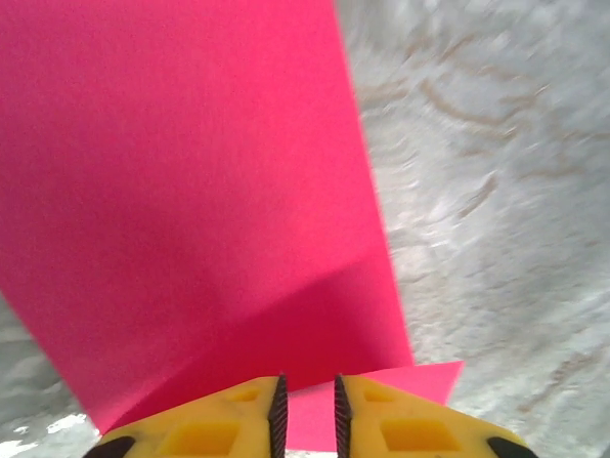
How far is the paper @ (178, 227) from where the picture was taken?
a. 19.9 cm
b. 38.9 cm
c. 76.3 cm
d. 10.1 cm
d
Is the paper @ (178, 227) leftward or rightward of the gripper?
a. right
b. left
b
Hand frame: the paper @ (178, 227)'s up/down offset from the tool axis?
a. down 3.2 cm
b. up 3.2 cm
b
